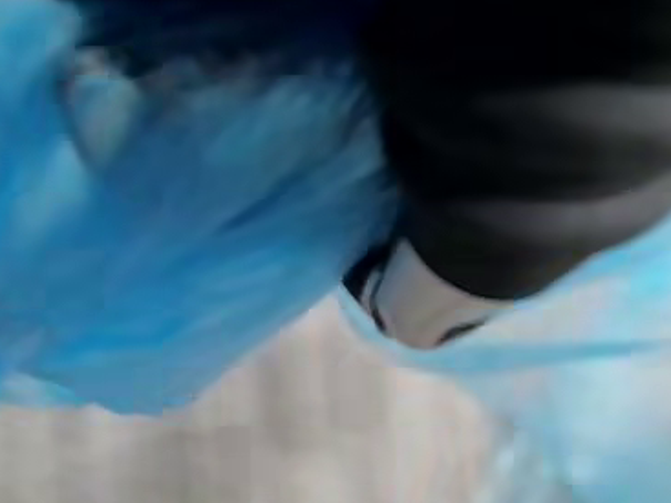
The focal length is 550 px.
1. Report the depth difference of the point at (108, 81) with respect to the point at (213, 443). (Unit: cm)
-54.6 cm
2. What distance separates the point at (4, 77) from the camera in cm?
8.5 cm
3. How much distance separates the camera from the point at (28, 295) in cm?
10.5 cm
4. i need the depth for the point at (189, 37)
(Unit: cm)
7.4 cm
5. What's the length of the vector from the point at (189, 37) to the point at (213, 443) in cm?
62.1 cm
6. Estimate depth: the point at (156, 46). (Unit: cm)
7.6 cm
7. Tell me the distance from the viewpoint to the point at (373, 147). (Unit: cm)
8.1 cm
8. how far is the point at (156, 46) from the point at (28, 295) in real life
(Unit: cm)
5.9 cm
